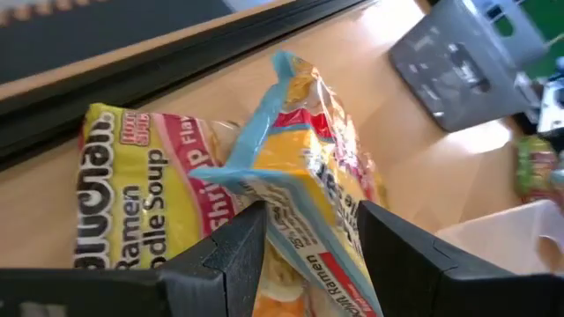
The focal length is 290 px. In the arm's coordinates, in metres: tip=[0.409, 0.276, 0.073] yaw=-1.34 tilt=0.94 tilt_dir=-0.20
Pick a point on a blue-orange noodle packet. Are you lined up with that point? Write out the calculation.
Blue-orange noodle packet: pixel (304, 167)
Going straight down, the gripper lands at: (310, 211)
Offset right in the image ≈ -0.011 m
Offset up in the image ≈ 0.011 m
Image right, in the arm's axes = (cos(yaw), sin(yaw)) = (cos(-1.34), sin(-1.34)) = (0.229, -0.973)
Image up, in the arm's axes = (-sin(yaw), cos(yaw)) = (0.973, 0.229)
Move = offset right * image right + offset up * image up = -0.011 * (0.229, -0.973) + 0.011 * (0.973, 0.229) = (0.008, 0.013) m
Target = tip + move = (0.409, 0.276) + (0.008, 0.013) = (0.417, 0.289) m
Distance to move = sqrt(0.008^2 + 0.013^2) = 0.015 m
Lined up (within 0.02 m)? 0.015 < 0.02, so yes
